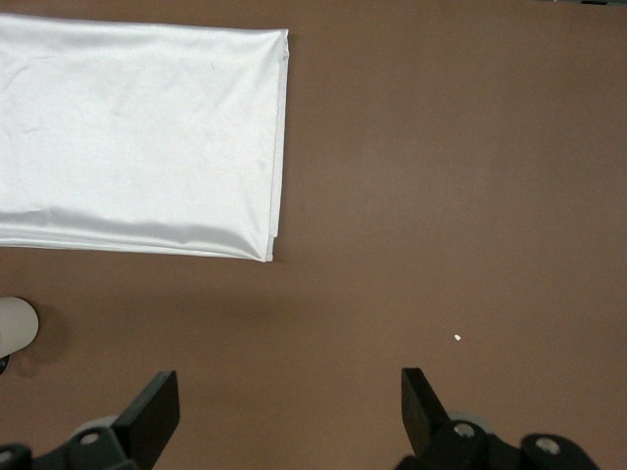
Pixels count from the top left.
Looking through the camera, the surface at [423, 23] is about 22.3 in away.
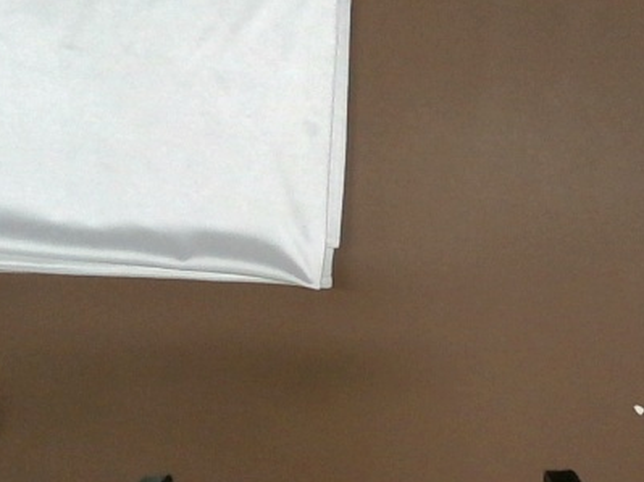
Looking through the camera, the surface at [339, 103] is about 22.9 in away.
